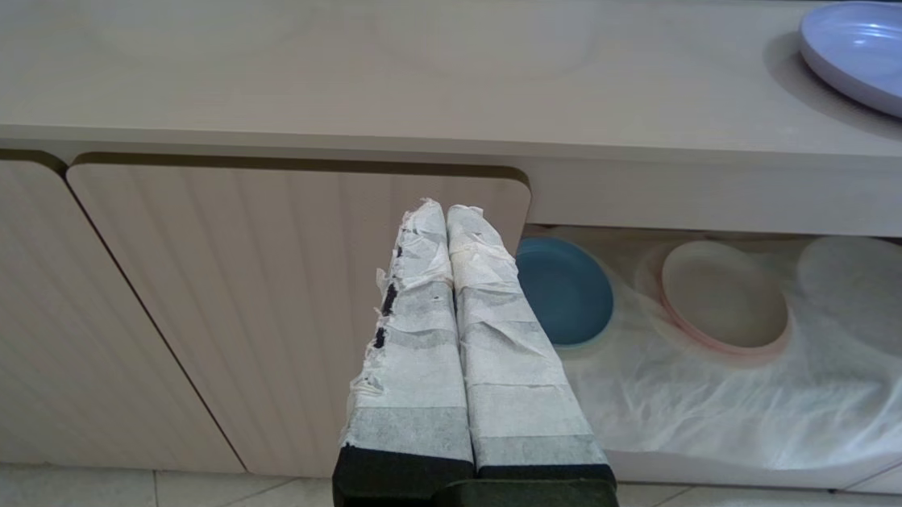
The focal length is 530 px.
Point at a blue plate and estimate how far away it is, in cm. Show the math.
Position in the image: (563, 279)
Edge pixels: (538, 238), (593, 336)
Size in the image = sqrt((593 - 538)^2 + (336 - 238)^2) = 112 px
True size ≈ 18.3 cm
Depth = focal length * true size / size in the image = 530 * 18.3 / 112 = 86.6 cm
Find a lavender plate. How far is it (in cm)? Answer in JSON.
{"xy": [857, 33], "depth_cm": 52.8}
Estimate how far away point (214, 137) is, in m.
0.426
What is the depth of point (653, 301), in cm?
81.9
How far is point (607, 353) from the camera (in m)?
0.779
